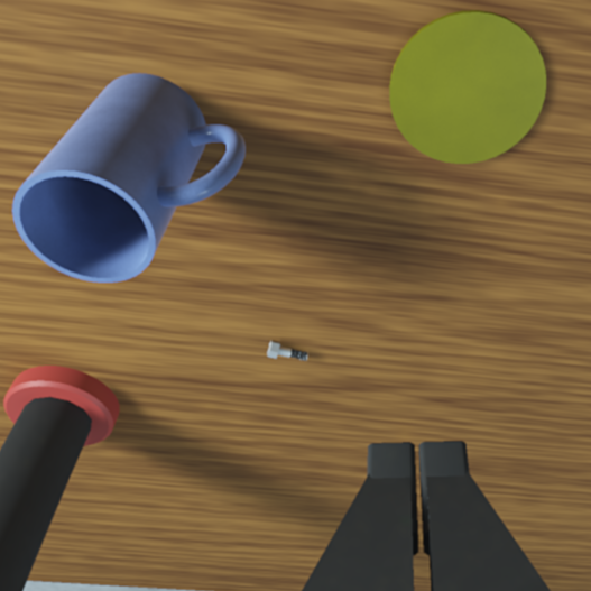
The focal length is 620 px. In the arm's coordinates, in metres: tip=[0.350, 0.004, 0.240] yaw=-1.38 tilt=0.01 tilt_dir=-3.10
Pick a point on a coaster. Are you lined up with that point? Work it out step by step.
Coaster: pixel (468, 86)
Spot straight below the gripper: (399, 15)
Error right in the image ≈ 0.039 m
Error up in the image ≈ -0.040 m
Image right, in the arm's axes = (cos(yaw), sin(yaw)) = (cos(-1.38), sin(-1.38)) = (0.190, -0.982)
Image up, in the arm's axes = (-sin(yaw), cos(yaw)) = (0.982, 0.190)
Move = error right · image right + error up · image up = 0.039 · (0.190, -0.982) + (-0.040) · (0.982, 0.190) = (-0.032, -0.046) m
New position = tip + move = (0.350, 0.004) + (-0.032, -0.046) = (0.318, -0.042) m
Distance to move = √((-0.032)² + (-0.046)²) = 0.056 m
Lined up (within 0.02 m)? 0.056 ≥ 0.02, so no
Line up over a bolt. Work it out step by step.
Bolt: pixel (285, 351)
Spot straight below the gripper: (399, 15)
Error right in the image ≈ -0.100 m
Error up in the image ≈ -0.252 m
Image right, in the arm's axes = (cos(yaw), sin(yaw)) = (cos(-1.38), sin(-1.38)) = (0.190, -0.982)
Image up, in the arm's axes = (-sin(yaw), cos(yaw)) = (0.982, 0.190)
Move = error right · image right + error up · image up = -0.100 · (0.190, -0.982) + (-0.252) · (0.982, 0.190) = (-0.266, 0.050) m
New position = tip + move = (0.350, 0.004) + (-0.266, 0.050) = (0.084, 0.054) m
Distance to move = √((-0.266)² + 0.050²) = 0.271 m
Lined up already (within 0.02 m)? 0.271 ≥ 0.02, so no
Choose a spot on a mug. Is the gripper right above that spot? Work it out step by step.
Mug: pixel (130, 159)
Spot straight below the gripper: (399, 15)
Error right in the image ≈ -0.132 m
Error up in the image ≈ -0.035 m
Image right, in the arm's axes = (cos(yaw), sin(yaw)) = (cos(-1.38), sin(-1.38)) = (0.190, -0.982)
Image up, in the arm's axes = (-sin(yaw), cos(yaw)) = (0.982, 0.190)
Move = error right · image right + error up · image up = -0.132 · (0.190, -0.982) + (-0.035) · (0.982, 0.190) = (-0.059, 0.123) m
New position = tip + move = (0.350, 0.004) + (-0.059, 0.123) = (0.291, 0.127) m
Distance to move = √((-0.059)² + 0.123²) = 0.136 m
Lined up (within 0.02 m)? 0.136 ≥ 0.02, so no
